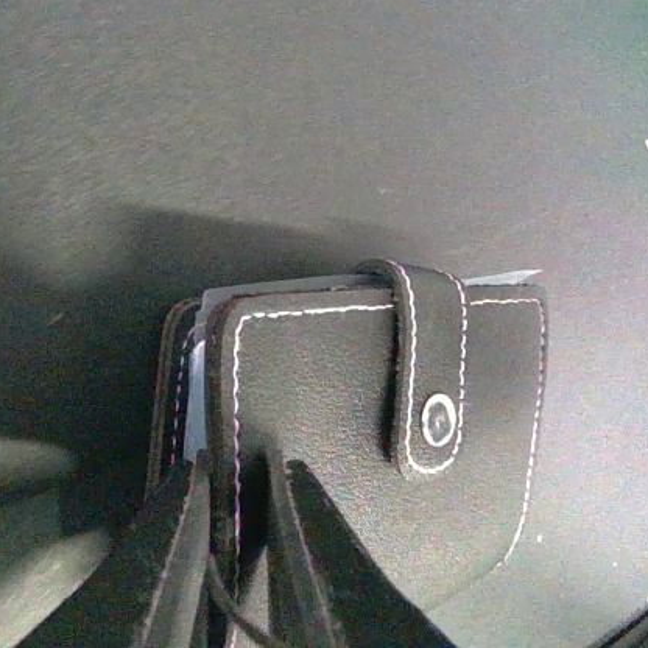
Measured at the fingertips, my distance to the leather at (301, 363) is 2.2 cm.
